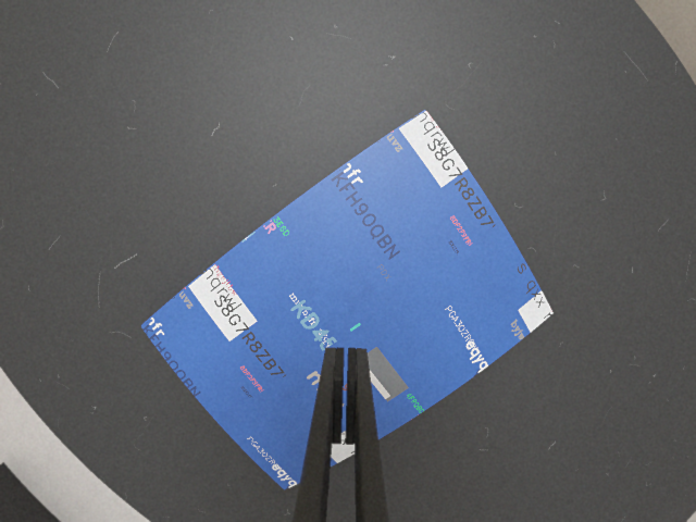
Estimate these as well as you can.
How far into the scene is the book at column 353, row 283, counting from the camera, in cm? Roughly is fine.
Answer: Approx. 19 centimeters
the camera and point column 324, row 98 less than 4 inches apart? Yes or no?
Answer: No
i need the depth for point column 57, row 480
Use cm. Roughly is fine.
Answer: Approx. 117 centimeters
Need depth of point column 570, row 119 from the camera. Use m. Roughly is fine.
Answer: Approx. 0.20 meters
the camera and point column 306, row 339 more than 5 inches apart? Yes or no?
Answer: Yes
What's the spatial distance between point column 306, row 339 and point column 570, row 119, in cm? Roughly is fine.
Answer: Approx. 22 centimeters
